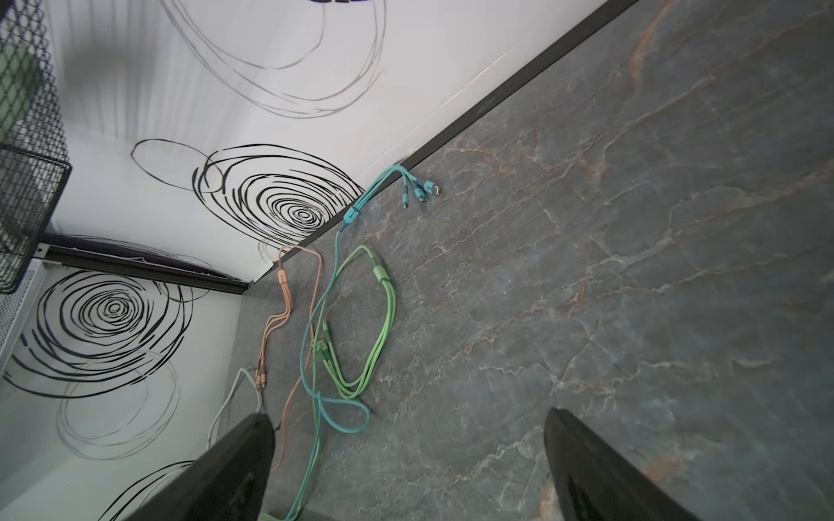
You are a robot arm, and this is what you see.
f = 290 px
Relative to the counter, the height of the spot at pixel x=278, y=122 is 12.9 cm.
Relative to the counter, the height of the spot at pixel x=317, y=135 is 8.5 cm.
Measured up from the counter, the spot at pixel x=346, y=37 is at 12.1 cm.
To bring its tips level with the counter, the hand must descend 13.5 cm.
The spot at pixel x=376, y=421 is 0.0 cm above the counter.
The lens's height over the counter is 20.7 cm.
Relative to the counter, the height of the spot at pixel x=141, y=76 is 25.9 cm.
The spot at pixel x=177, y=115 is 22.3 cm above the counter.
